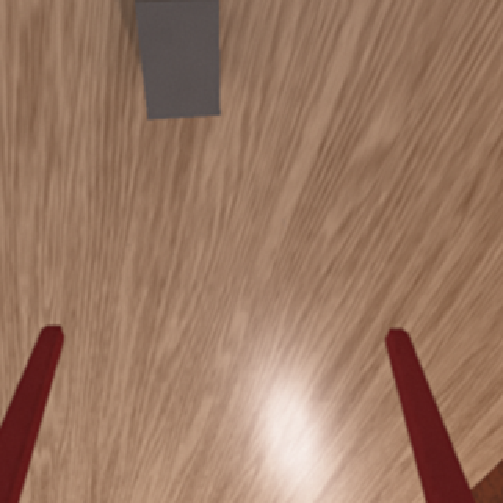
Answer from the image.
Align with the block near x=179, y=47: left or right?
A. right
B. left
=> B. left
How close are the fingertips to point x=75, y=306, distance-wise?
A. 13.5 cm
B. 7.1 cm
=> A. 13.5 cm
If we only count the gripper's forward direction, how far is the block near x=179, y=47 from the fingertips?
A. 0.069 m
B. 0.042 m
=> A. 0.069 m
